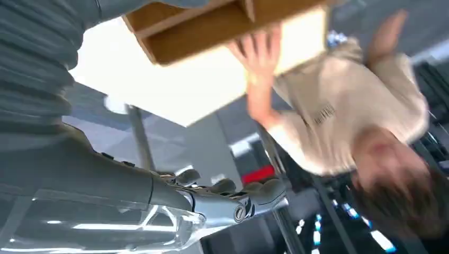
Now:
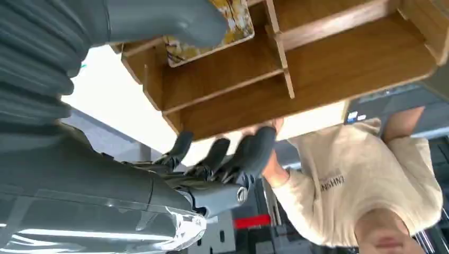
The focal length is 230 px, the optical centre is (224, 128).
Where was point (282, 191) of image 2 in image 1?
[277, 130]
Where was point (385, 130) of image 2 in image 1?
[367, 54]
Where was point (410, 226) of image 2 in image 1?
[400, 136]
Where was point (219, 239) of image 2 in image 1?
hidden
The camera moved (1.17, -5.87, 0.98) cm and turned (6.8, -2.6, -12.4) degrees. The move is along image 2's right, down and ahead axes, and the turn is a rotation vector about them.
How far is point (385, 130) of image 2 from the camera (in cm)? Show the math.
Match in image 1: (367, 54)
Lens distortion: small
Without the rotation = (367, 54) rotated by (-6.8, 2.6, 12.4) degrees = (388, 115)
Disparity in y = 115 − 130 = -15 px
Pixels from centre = 115 − 128 = -13 px
Depth = (focal length × move down − pixels from centre × move ahead) / disparity = (230 × (-5.87) − (-13) × 0.98) / (-15) = (-1350.1 − (-12.74)) / (-15) = -1337.36 / (-15) = 89.2 cm
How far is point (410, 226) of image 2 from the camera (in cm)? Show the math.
Match in image 1: (400, 136)
Lens distortion: small
Without the rotation = (400, 136) rotated by (-6.8, 2.6, 12.4) degrees = (412, 205)
Disparity in y = 205 − 226 = -21 px
Pixels from centre = 205 − 128 = 77 px
Depth = (focal length × move down − pixels from centre × move ahead) / disparity = (230 × (-5.87) − 77 × 0.98) / (-21) = (-1350.1 − 75.46) / (-21) = -1425.56 / (-21) = 67.9 cm
